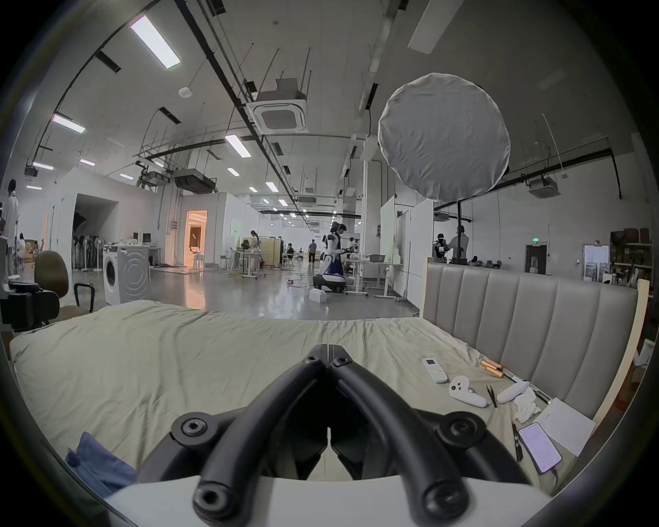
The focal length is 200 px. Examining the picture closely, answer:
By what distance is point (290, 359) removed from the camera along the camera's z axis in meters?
0.62

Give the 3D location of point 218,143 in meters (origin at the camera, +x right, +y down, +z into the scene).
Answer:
(-2.947, -3.196, 3.976)

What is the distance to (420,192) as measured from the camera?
47.31 inches

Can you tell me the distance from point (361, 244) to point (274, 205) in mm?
4145

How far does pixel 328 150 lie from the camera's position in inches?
257.38

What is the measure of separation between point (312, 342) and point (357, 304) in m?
2.68

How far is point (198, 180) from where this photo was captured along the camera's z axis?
5.49m

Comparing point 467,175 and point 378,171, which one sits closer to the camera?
point 467,175

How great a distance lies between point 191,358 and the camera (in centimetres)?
50.5

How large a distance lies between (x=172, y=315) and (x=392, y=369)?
1.10 meters

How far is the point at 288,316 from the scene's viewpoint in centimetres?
257.2

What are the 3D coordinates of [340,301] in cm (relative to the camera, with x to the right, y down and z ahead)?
(19.4, 68.4, 348.9)

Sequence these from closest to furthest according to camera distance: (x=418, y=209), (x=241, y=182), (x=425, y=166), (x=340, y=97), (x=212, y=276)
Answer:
(x=425, y=166), (x=418, y=209), (x=340, y=97), (x=212, y=276), (x=241, y=182)

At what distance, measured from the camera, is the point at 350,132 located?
5502 millimetres

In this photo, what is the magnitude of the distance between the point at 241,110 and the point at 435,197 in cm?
391.7

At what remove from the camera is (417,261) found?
307.1 centimetres

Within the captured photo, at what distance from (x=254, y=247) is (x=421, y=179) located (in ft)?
20.66

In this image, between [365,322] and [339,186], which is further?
[339,186]

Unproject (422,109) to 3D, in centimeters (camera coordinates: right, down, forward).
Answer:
(53.0, -88.4, 80.4)

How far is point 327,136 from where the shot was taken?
582.3 centimetres

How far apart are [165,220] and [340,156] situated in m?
7.23

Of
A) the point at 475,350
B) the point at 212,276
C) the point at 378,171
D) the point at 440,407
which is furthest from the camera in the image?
the point at 378,171

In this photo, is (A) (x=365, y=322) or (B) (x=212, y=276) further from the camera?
(B) (x=212, y=276)
